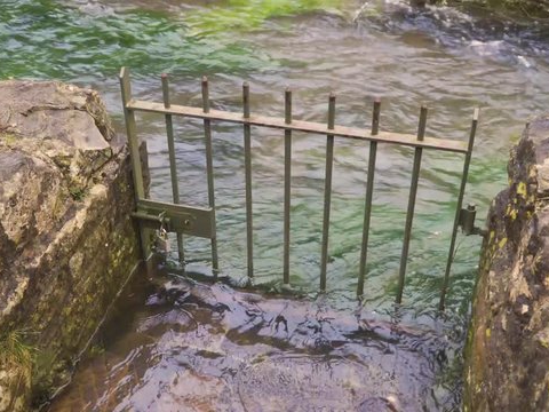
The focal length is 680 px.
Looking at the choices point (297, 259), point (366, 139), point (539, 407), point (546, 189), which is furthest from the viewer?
point (297, 259)

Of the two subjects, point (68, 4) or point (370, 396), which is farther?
point (68, 4)

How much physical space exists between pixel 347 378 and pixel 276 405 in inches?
17.2

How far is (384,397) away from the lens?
3500mm

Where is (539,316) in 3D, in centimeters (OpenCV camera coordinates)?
(95, 40, 247)

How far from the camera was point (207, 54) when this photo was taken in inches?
332

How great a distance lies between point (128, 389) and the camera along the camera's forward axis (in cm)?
350

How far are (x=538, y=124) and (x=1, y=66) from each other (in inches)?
253

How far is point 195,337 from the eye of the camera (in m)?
3.88

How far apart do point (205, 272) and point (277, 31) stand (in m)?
5.51

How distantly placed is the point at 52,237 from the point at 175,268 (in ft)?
4.02

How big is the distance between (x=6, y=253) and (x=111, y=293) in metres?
1.04

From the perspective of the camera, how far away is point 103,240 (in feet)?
12.4

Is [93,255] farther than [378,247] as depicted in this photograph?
No

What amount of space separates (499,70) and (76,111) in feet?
18.8

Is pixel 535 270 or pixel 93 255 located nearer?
pixel 535 270

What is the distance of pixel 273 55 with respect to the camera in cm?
840

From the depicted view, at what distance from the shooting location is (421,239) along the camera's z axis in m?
5.04

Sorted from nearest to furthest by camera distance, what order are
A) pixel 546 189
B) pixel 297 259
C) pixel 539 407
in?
pixel 539 407, pixel 546 189, pixel 297 259

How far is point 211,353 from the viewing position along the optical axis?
148 inches

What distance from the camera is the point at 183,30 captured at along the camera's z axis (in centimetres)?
917

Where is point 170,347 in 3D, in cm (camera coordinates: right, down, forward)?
(-58, 79, 379)

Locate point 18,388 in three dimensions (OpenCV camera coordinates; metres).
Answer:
(-1.18, 0.84, 3.10)
